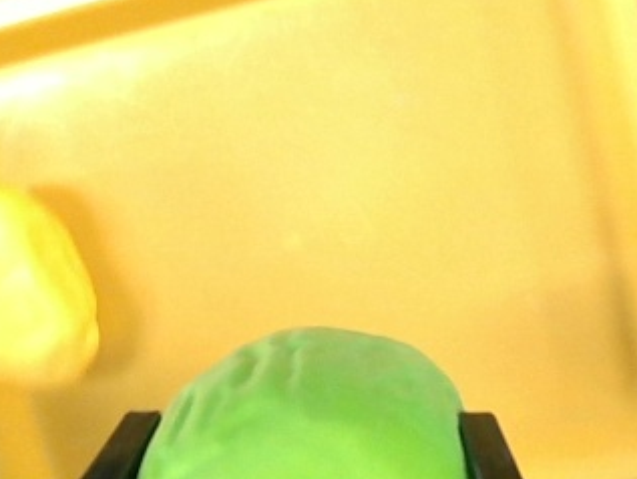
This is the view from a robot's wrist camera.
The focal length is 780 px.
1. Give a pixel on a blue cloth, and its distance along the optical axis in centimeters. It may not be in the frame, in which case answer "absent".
absent
2. Distance between the surface at [139, 15] and the tray @ [360, 101] please
Reply in plain English. It may not be in the frame, in which case answer "absent".
As the crow flies, the surface at [139, 15] to the tray @ [360, 101] is 10.2 centimeters.
3. How far does the camera sit from the surface at [463, 423]? Reply in plain English.
The surface at [463, 423] has a depth from the camera of 15.2 centimeters.
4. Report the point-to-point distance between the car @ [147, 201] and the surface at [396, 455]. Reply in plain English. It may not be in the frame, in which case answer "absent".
absent
